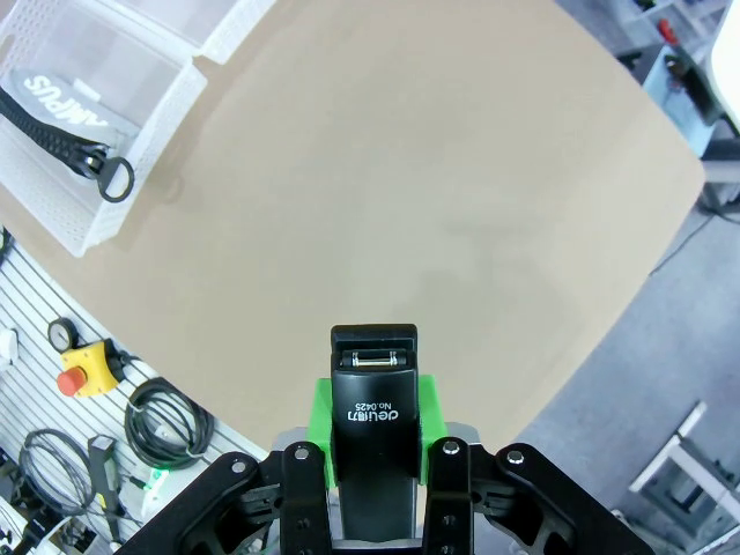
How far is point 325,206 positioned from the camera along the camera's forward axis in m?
0.397

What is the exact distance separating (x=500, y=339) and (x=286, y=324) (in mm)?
223

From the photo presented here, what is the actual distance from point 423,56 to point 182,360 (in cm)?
40.6

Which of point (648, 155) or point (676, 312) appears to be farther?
point (676, 312)

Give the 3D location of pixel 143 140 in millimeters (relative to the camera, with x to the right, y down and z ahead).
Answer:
(-196, -125, 312)

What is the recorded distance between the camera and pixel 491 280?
41.3 centimetres

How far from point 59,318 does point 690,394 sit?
2.169 m

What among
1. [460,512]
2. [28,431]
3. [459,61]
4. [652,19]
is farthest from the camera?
[652,19]

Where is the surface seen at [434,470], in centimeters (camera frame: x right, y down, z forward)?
(1.6, 4.6, 9.7)

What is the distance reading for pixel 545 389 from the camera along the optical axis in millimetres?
439

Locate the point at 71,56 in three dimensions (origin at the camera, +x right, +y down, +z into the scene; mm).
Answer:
(-353, -270, 350)

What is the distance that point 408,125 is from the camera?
0.380 metres

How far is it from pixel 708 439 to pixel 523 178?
2070mm

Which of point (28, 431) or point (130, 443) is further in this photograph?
point (28, 431)

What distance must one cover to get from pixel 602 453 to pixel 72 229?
189.4cm

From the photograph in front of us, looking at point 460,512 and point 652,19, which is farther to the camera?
point 652,19

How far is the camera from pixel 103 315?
1.376 ft

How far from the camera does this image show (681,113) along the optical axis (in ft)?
2.587

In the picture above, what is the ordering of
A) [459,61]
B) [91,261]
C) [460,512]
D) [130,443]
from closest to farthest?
[460,512], [459,61], [91,261], [130,443]

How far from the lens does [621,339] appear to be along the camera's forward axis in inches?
54.90

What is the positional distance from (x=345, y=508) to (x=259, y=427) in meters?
0.357

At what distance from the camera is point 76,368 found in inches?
20.07

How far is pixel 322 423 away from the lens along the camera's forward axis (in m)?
0.121
